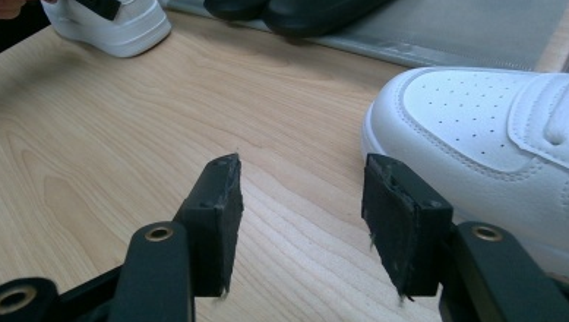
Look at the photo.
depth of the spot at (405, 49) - 0.28 metres.
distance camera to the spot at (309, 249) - 0.19 metres.
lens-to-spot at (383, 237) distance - 0.09 metres.
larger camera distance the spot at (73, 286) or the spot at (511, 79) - The spot at (73, 286).
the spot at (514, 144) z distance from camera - 0.14 metres.
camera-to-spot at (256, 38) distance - 0.35 metres.
